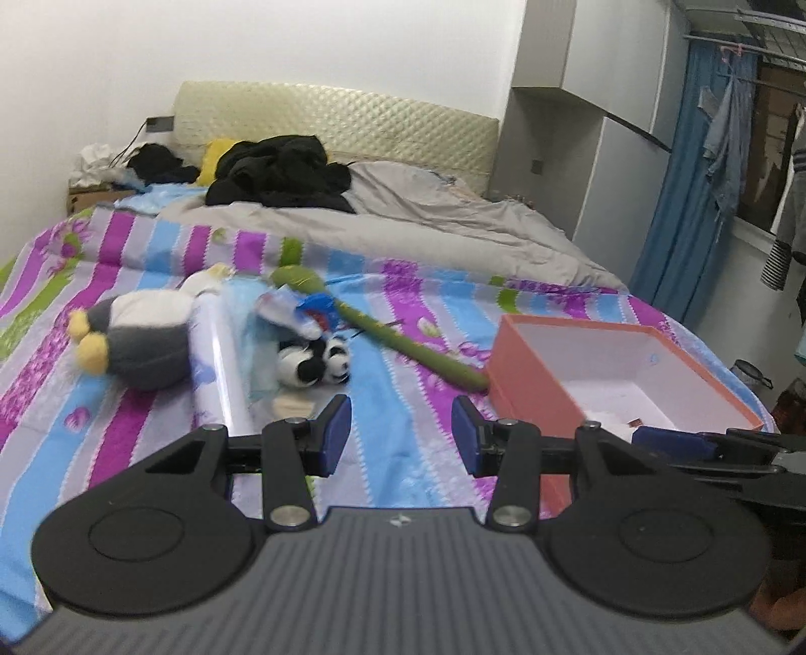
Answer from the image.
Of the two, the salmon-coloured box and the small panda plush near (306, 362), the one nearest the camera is the small panda plush.
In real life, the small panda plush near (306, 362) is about 0.095 m long.
